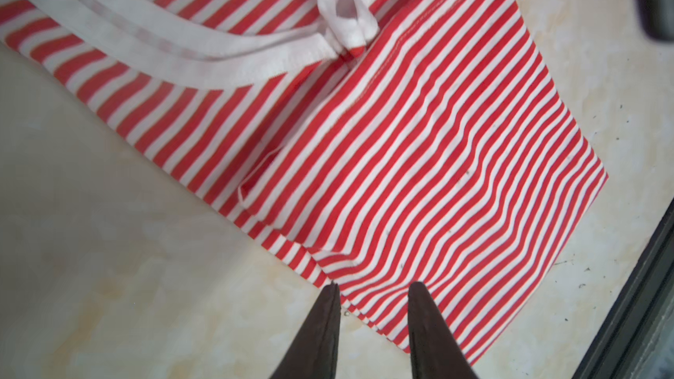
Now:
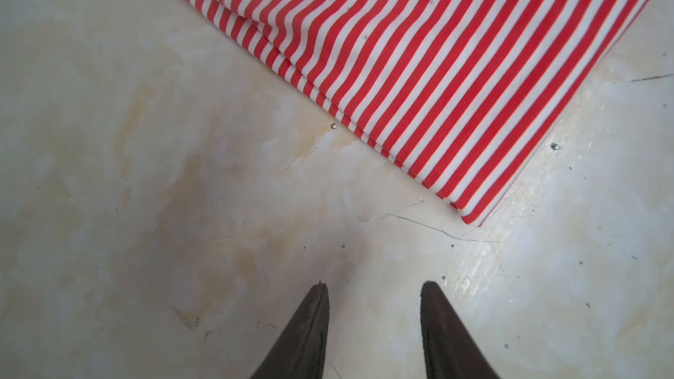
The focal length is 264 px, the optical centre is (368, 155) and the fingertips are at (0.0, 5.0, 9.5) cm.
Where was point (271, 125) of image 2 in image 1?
[283, 320]
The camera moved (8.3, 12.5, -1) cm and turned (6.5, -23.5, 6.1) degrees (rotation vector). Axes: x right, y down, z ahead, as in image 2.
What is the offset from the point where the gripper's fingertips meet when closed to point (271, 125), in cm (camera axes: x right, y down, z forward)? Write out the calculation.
Match in image 1: (283, 320)
Lens distortion: small
Corrected for the turn = (283, 320) rotated by (-6.5, 23.5, -6.1) degrees = (412, 361)
Parallax in y = 361 - 125 = 236 px
Pixels from centre = 361 - 155 = 206 px
Depth = (focal length · move down - pixels from centre · move ahead) / parallax = (264 · 12.5 - 206 · (-1)) / 236 = (3300 - (-206)) / 236 = 3506 / 236 = 14.9 cm
Right of the camera = (x - centre x) · depth / focal length = (271 - 368) · 14.9 / 264 = -5.5 cm
Down from the camera = (y - centre y) · depth / focal length = (125 - 155) · 14.9 / 264 = -1.7 cm
Offset = (right, down, depth) - fingertips = (-5.5, -1.7, 14.9) - (0.0, 5.0, 9.5) = (-5.5, -6.7, 5.4) cm
Between the fingers? no
